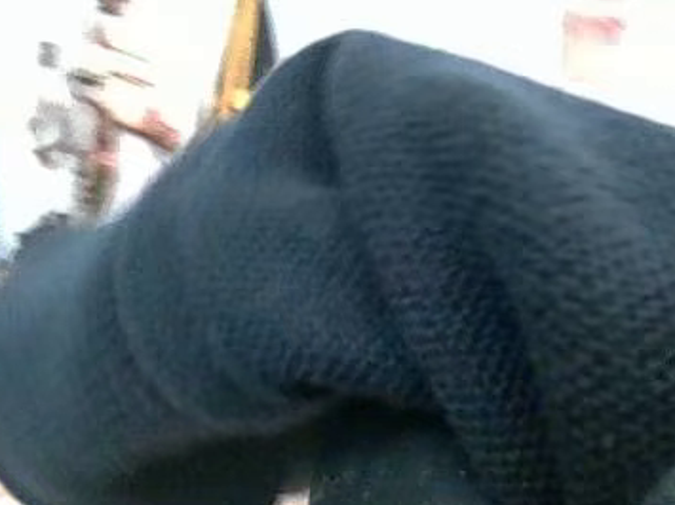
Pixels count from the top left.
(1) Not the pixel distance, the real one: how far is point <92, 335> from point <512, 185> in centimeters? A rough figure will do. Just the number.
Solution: 5
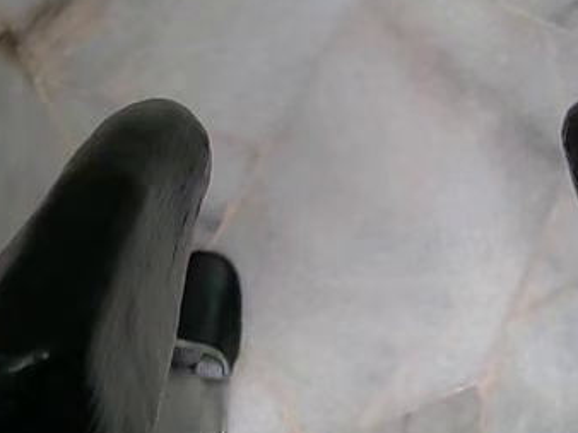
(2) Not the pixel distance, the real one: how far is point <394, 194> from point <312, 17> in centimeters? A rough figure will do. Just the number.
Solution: 18
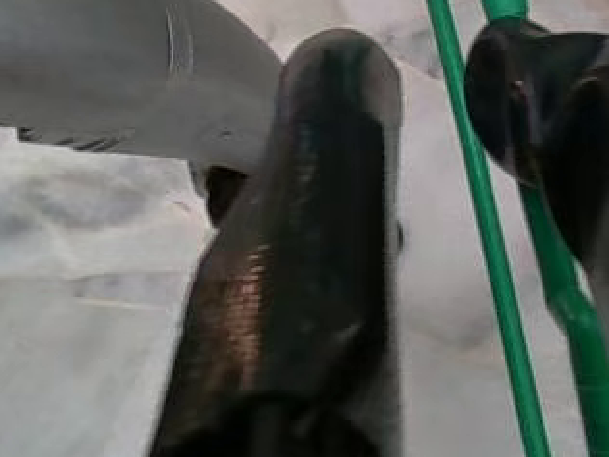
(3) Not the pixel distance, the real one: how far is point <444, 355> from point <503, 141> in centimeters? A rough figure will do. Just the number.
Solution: 75
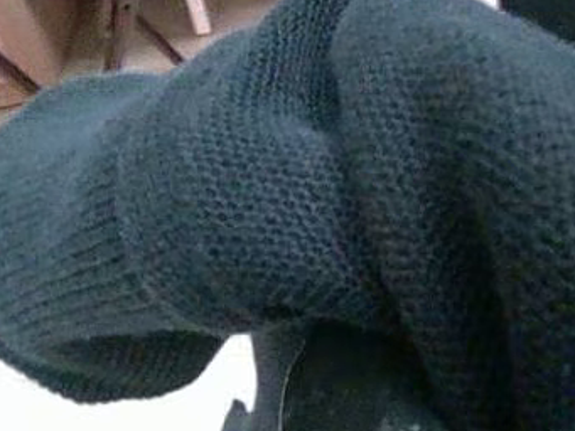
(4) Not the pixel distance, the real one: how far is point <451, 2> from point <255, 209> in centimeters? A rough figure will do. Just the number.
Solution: 3
